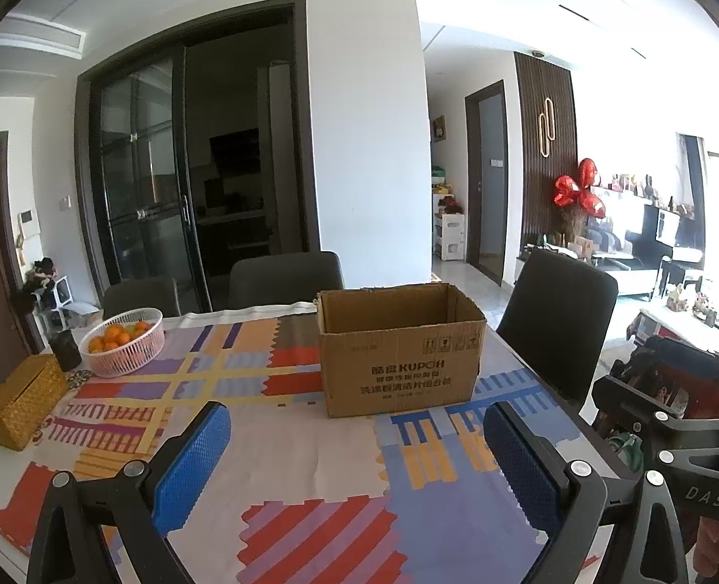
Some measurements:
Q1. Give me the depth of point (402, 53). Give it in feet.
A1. The depth is 4 ft.

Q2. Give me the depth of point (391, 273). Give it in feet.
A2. The depth is 6 ft.

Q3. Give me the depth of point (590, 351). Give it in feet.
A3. The depth is 2 ft.

